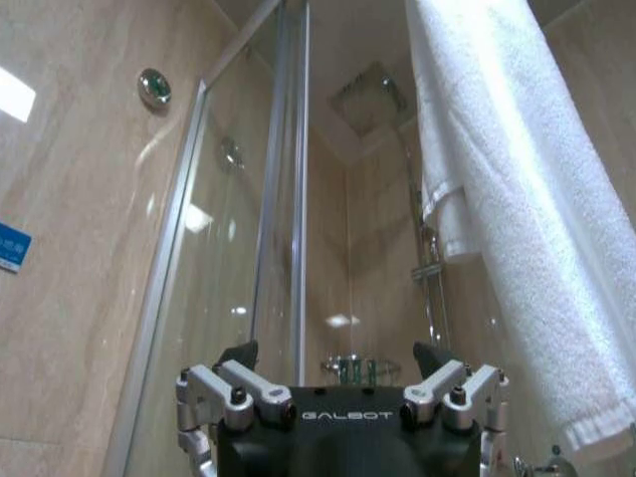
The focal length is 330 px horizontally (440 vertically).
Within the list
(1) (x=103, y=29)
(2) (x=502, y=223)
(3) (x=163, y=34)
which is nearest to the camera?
(2) (x=502, y=223)

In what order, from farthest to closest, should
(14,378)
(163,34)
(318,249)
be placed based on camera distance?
(318,249)
(163,34)
(14,378)

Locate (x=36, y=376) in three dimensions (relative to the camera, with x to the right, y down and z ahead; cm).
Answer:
(-51.0, 18.7, 59.2)

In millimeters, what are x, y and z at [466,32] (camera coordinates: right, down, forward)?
(226, -234, 499)

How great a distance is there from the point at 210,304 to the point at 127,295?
0.233 meters

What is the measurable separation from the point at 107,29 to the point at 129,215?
1.282ft

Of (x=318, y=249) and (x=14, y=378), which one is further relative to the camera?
(x=318, y=249)

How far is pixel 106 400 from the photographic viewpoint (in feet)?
2.170

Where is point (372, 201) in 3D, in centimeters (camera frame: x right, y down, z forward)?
(24.7, -12.6, 150.3)

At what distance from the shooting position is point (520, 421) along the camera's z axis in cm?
91.6

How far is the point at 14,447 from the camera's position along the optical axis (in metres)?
0.549

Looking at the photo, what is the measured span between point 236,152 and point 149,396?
459 mm

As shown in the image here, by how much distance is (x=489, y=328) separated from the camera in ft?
3.413

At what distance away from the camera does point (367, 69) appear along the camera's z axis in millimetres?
1070

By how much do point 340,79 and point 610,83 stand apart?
84.0 centimetres

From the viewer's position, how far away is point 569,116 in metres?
0.393

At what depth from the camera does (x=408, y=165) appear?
1.424 metres

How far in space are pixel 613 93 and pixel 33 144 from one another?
1544mm

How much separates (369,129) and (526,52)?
30.32 inches

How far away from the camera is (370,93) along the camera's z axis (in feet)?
3.721

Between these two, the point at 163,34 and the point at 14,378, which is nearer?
the point at 14,378

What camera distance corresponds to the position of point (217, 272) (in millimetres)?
690

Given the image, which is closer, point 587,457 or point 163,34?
point 587,457
